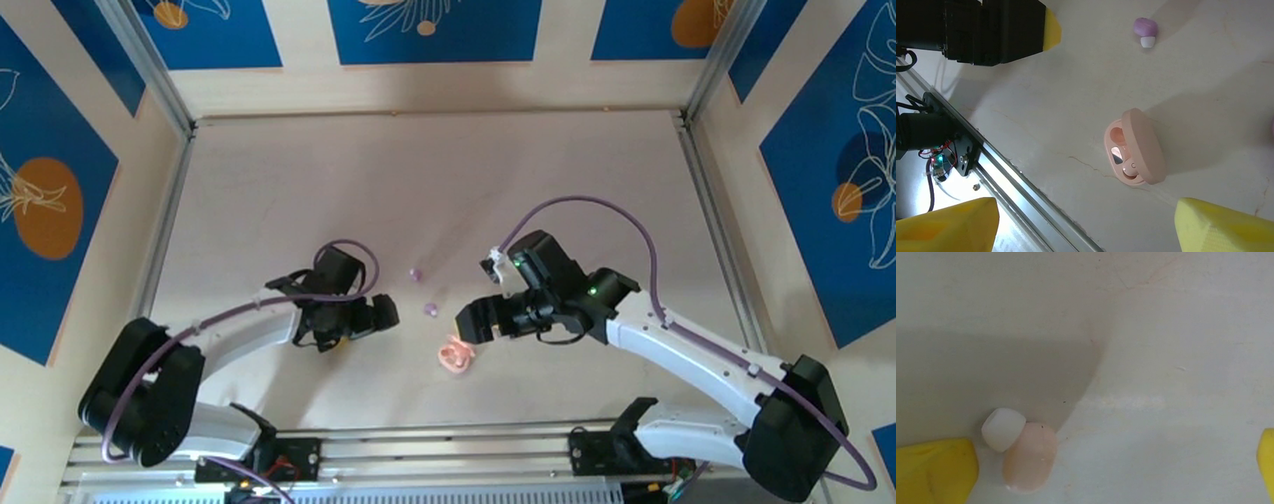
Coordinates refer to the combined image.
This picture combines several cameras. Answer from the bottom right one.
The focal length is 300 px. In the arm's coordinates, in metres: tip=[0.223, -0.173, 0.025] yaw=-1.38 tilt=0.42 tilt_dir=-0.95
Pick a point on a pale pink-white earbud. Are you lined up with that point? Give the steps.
Pale pink-white earbud: pixel (1020, 448)
Going straight down, the gripper lands at: (1099, 426)
Offset right in the image ≈ -0.028 m
Offset up in the image ≈ 0.002 m
Image right, in the arm's axes = (cos(yaw), sin(yaw)) = (cos(-1.38), sin(-1.38)) = (0.190, -0.982)
Image up, in the arm's axes = (-sin(yaw), cos(yaw)) = (0.982, 0.190)
Move = offset right × image right + offset up × image up = -0.028 × (0.190, -0.982) + 0.002 × (0.982, 0.190) = (-0.003, 0.028) m
Target = tip + move = (0.223, -0.173) + (-0.003, 0.028) = (0.220, -0.145) m
Length of the move = √((-0.003)² + 0.028²) = 0.028 m
Lined up (within 0.02 m)? 0.028 ≥ 0.02, so no
